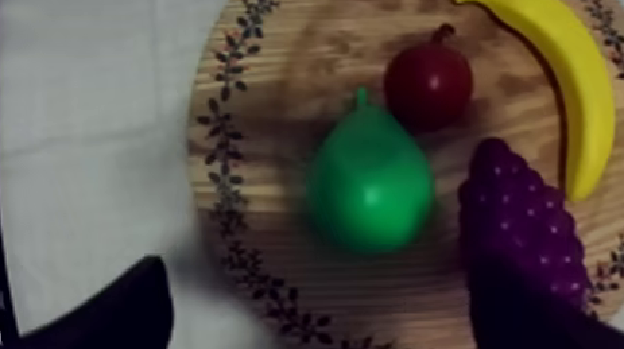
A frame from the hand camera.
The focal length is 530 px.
Q: Can you tell me whether the surface at <250, 23> or the grapes at <522, 223> is closer to the camera? Answer in a sentence.
A: In this photo, of the surface at <250, 23> and the grapes at <522, 223>, the one closer to the camera is the grapes at <522, 223>.
Q: The surface at <183, 26> — depth? Answer in a sentence.
A: From the viewpoint of this photo, the surface at <183, 26> is 29.8 centimetres away.
Q: How much is the distance from the grapes at <522, 223> to the surface at <152, 147>? Answer in a sentence.
A: A straight line from the grapes at <522, 223> to the surface at <152, 147> would be 20.4 centimetres long.
